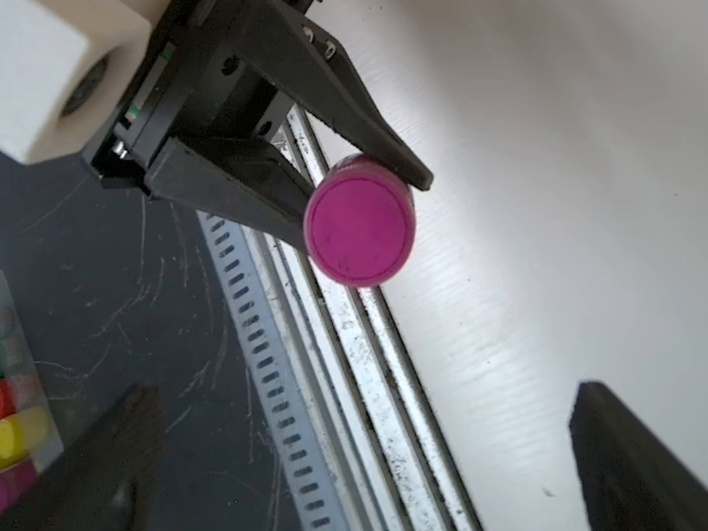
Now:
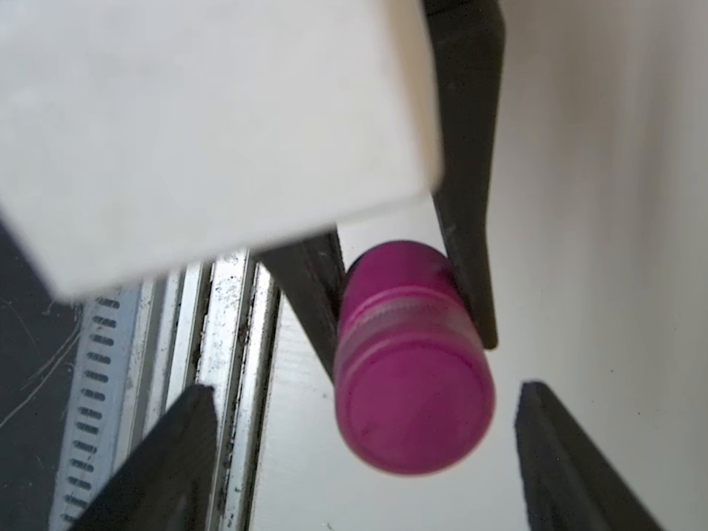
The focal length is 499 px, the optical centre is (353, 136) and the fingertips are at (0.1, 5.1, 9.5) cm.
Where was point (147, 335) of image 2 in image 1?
[324, 428]
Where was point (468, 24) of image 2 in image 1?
[250, 9]
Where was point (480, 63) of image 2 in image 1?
[272, 23]
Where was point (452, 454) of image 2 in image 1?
[400, 253]
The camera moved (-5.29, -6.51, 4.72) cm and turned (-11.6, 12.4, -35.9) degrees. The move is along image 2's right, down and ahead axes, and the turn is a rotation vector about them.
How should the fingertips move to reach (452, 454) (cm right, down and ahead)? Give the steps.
In image 1: (400, 253)
Lens distortion: small
Without the rotation = (400, 253) rotated by (11.6, -12.4, 35.9) degrees = (252, 129)
Disparity in y = 129 - 454 = -325 px
Pixels from centre = 129 - 136 = -7 px
Depth = (focal length * move down - pixels from centre * move ahead) / disparity = (499 * (-6.51) - (-7) * 4.72) / (-325) = (-3248.49 - (-33.04)) / (-325) = -3215.45 / (-325) = 9.9 cm
Right of the camera: about 2.0 cm
Down from the camera: about 5.9 cm
Offset = (right, down, depth) - fingertips = (2.0, 5.9, 9.9) - (0.1, 5.1, 9.5) = (1.9, 0.8, 0.4) cm
If I closed now, would that point be between the fingertips? yes
